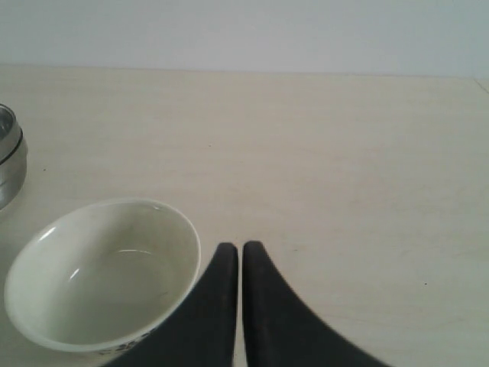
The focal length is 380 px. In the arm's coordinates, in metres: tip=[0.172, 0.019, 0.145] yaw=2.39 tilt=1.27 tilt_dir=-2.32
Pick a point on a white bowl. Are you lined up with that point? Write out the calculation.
White bowl: at (104, 274)
Spot straight below the gripper: below the image
Gap right in the image ≈ -0.110 m
Gap up in the image ≈ 0.116 m
Image right, in the arm's axes = (cos(yaw), sin(yaw)) = (cos(2.39), sin(2.39)) = (-0.731, 0.683)
Image up, in the arm's axes = (-sin(yaw), cos(yaw)) = (-0.683, -0.731)
Move = gap right * image right + gap up * image up = -0.110 * (-0.731, 0.683) + 0.116 * (-0.683, -0.731) = (0.001, -0.160) m
New position = tip + move = (0.172, 0.019) + (0.001, -0.160) = (0.173, -0.141) m
Distance to move = sqrt(0.001^2 + (-0.160)^2) = 0.160 m
Lined up (within 0.02 m)? 0.160 >= 0.02, so no
